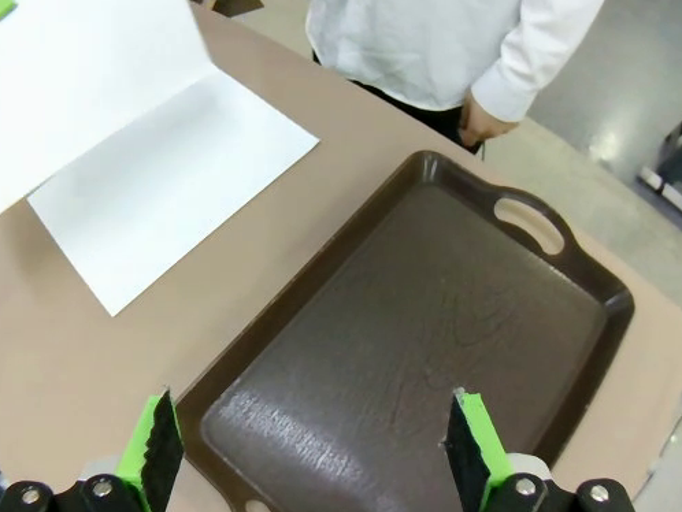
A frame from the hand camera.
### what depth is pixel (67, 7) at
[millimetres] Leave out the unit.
339

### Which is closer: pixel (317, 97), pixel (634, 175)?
pixel (317, 97)

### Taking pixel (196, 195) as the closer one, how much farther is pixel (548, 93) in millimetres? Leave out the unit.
1357

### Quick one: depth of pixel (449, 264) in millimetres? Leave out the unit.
482

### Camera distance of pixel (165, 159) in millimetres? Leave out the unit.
538

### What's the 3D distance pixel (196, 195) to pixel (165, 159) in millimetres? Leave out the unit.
68

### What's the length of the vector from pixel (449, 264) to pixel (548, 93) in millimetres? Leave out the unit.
1728

